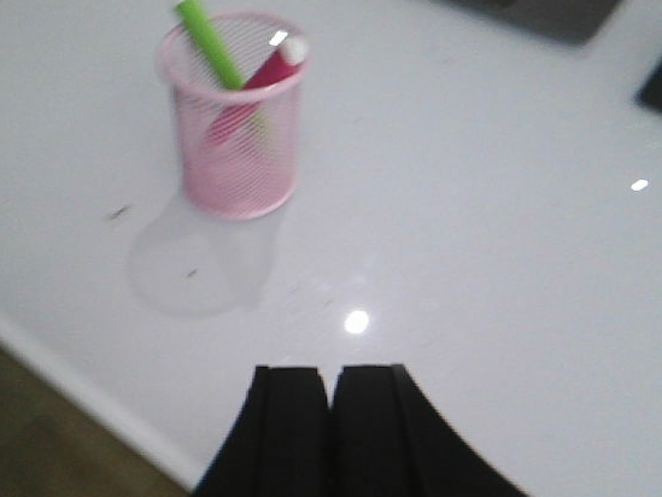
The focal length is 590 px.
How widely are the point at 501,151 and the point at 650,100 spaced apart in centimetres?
15.4

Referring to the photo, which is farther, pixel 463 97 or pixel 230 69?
pixel 463 97

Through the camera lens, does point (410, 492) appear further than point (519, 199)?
No

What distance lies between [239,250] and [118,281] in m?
0.08

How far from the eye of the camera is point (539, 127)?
1.588ft

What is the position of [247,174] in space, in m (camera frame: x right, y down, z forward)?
(-0.053, -0.047, 0.377)

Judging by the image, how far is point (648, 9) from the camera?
0.62 meters

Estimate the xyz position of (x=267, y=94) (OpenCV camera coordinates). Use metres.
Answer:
(-0.036, -0.086, 0.331)

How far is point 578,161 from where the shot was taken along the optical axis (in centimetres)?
46.0

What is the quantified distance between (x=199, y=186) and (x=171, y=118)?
10.7cm

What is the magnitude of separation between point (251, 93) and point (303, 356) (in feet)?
0.49

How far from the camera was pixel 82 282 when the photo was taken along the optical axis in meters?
0.36

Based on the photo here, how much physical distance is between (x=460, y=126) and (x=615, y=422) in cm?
25.3

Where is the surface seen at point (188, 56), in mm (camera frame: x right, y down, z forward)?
(-90, -122, 378)

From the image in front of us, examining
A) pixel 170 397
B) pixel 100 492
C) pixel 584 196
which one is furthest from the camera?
pixel 100 492

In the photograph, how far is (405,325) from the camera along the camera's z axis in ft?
1.16

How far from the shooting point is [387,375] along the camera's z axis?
10.9 cm

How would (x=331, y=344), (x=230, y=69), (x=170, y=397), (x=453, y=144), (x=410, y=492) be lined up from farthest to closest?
1. (x=453, y=144)
2. (x=230, y=69)
3. (x=331, y=344)
4. (x=170, y=397)
5. (x=410, y=492)

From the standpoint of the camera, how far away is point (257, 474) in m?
0.08

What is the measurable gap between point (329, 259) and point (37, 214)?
0.20 metres

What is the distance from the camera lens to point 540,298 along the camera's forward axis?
373 mm

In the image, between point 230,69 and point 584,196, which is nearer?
point 230,69

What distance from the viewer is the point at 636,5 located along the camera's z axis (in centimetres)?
62.0
